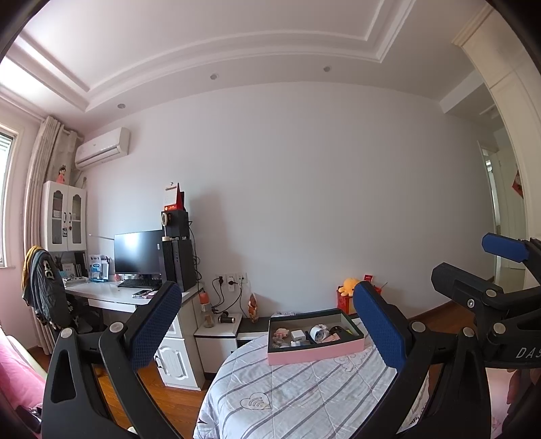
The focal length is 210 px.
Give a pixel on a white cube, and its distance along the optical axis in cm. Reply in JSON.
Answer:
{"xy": [298, 335], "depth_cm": 61.0}

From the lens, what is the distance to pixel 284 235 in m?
1.658

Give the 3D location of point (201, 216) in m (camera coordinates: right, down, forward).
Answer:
(-0.533, -0.046, 1.683)

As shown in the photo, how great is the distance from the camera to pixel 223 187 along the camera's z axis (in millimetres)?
1704

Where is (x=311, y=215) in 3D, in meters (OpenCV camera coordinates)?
(0.374, -0.056, 1.671)

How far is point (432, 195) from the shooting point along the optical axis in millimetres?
1676

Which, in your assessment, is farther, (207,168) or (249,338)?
(207,168)

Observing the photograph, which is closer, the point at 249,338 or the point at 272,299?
the point at 249,338

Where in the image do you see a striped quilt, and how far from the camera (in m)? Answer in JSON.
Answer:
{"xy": [297, 395], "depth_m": 0.339}

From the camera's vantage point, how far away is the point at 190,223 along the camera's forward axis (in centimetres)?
167.0

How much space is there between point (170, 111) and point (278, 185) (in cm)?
140.4

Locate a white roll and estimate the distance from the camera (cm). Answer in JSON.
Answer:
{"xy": [317, 333], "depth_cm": 59.6}

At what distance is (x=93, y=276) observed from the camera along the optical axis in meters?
1.568

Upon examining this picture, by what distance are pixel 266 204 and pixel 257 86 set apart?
1253 mm

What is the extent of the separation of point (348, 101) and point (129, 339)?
92.03 inches

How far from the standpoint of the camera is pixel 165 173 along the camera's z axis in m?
1.733

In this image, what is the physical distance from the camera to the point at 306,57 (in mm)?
1407

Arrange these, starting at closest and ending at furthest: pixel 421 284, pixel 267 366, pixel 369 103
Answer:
pixel 267 366
pixel 421 284
pixel 369 103

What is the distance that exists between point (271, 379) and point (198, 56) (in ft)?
7.074

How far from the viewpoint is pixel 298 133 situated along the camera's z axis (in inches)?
68.74
